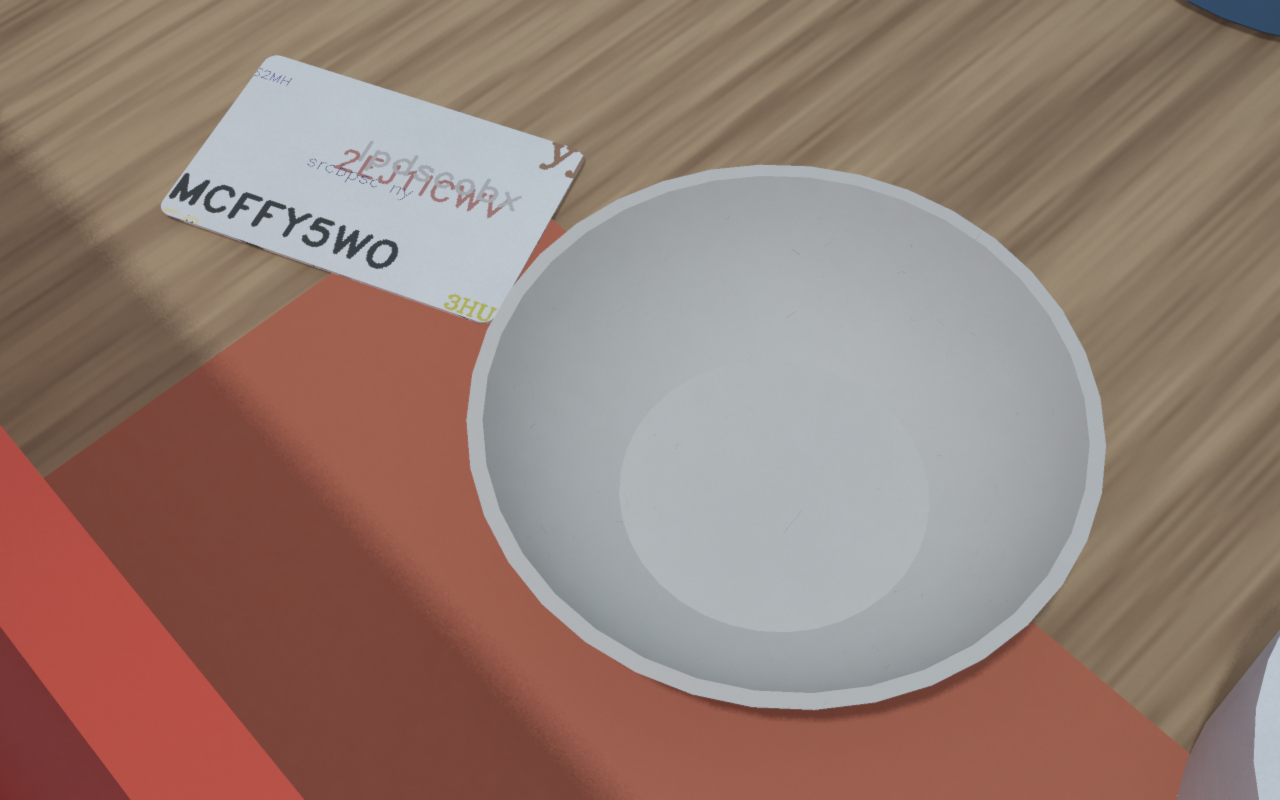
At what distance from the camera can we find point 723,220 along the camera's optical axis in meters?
0.342

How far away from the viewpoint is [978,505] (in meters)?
0.323

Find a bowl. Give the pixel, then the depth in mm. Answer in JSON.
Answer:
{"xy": [786, 437], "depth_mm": 340}

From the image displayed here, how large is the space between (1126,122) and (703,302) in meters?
0.123

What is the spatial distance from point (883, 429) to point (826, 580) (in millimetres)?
38

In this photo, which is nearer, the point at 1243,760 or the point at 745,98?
the point at 1243,760

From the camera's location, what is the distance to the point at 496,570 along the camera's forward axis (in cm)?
32.9

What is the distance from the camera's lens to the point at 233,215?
377 millimetres

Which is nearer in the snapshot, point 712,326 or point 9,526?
point 9,526

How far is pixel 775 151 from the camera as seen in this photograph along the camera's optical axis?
1.277 ft

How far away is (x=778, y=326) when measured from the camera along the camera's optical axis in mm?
350

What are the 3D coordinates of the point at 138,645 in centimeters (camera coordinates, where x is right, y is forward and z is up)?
(-4.2, 13.7, -2.1)

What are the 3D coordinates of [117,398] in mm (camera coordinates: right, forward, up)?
(-114, 353, 0)

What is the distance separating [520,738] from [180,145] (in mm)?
174

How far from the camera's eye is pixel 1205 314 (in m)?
0.363

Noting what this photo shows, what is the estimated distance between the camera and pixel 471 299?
36.3cm

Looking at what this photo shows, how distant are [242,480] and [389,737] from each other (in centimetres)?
6.6

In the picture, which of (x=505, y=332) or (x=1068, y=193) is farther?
(x=1068, y=193)
